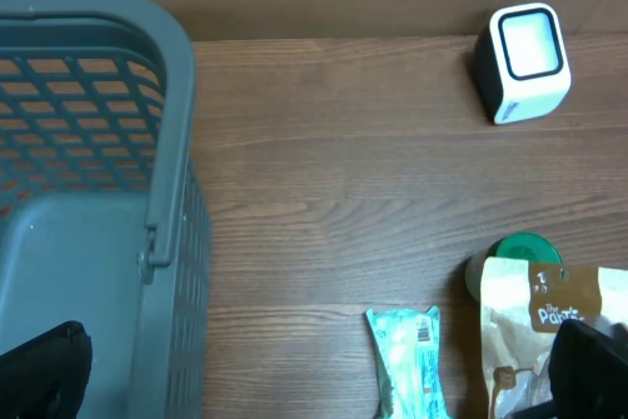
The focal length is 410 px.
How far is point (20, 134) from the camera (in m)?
0.354
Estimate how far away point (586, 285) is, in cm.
37.8
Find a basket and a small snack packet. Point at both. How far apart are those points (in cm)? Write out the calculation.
Basket: pixel (59, 223), depth ≈ 45.7 cm
Small snack packet: pixel (403, 327), depth ≈ 42.8 cm
Offset across the image ≈ 39.7 cm
Depth offset = 45.7 - 42.8 = 2.9 cm
Total distance = √(offset across the image² + depth offset²) = √(39.7² + 2.9²) = 39.8 cm
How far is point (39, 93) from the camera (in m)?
0.334
